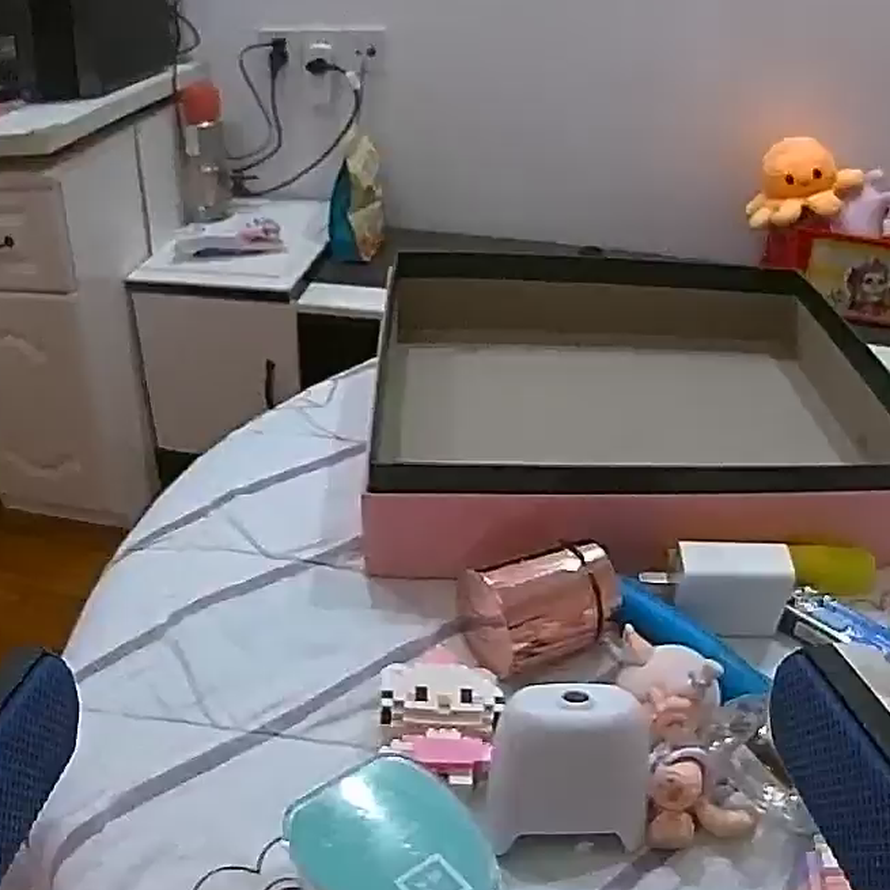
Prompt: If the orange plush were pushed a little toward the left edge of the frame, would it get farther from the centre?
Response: No

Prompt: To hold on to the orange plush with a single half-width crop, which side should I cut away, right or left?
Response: Left

